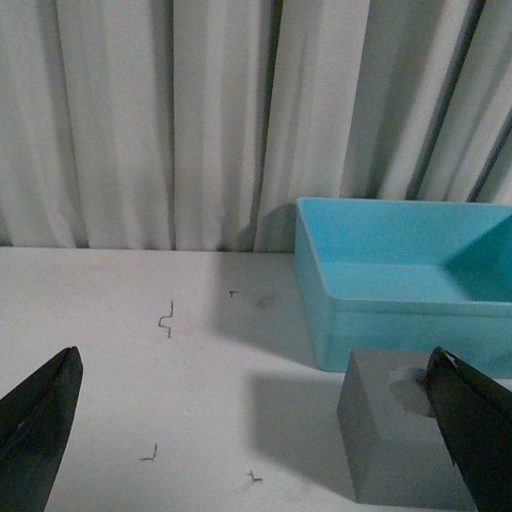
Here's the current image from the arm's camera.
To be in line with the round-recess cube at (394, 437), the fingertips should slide 11.9 cm to the right.
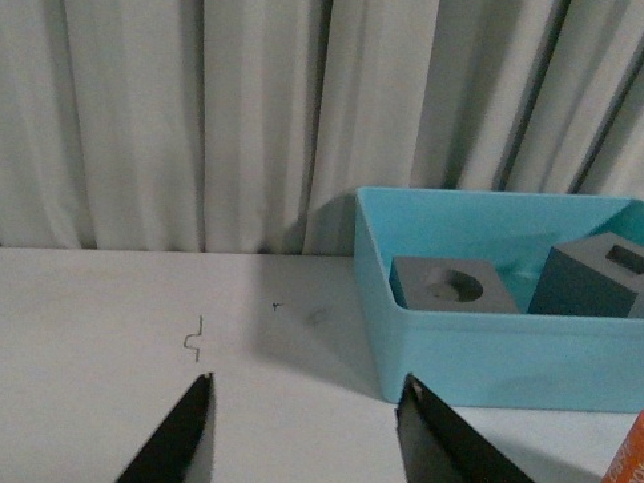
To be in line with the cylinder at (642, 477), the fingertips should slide 24.0 cm to the right.
